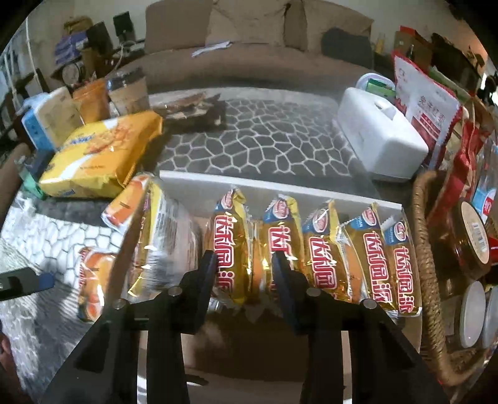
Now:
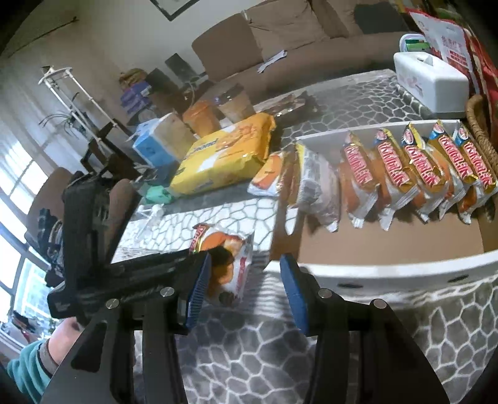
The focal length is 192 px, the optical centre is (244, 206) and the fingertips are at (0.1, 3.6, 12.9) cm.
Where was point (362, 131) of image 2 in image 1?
[254, 191]
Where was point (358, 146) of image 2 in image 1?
[235, 219]
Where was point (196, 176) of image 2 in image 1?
[58, 182]
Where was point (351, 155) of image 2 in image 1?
[220, 235]
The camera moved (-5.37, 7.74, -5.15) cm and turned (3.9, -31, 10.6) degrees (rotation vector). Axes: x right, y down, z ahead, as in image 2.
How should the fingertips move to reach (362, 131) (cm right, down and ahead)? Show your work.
Same point in image 1: (254, 191)
Lens distortion: too large to triangulate
Estimated depth ≈ 18.7 cm
Right of the camera ≈ 14.2 cm
Down from the camera ≈ -9.1 cm
From the fingertips = (right, down, depth) - fingertips = (14.2, -9.1, 18.7) - (0.1, 3.6, 12.9) = (14.1, -12.7, 5.8) cm
Between the fingers? no
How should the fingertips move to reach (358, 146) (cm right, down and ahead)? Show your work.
Same point in image 1: (235, 219)
Lens distortion: too large to triangulate
Estimated depth ≈ 17.6 cm
Right of the camera ≈ 12.4 cm
Down from the camera ≈ -6.6 cm
From the fingertips = (right, down, depth) - fingertips = (12.4, -6.6, 17.6) - (0.1, 3.6, 12.9) = (12.3, -10.2, 4.7) cm
Between the fingers? no
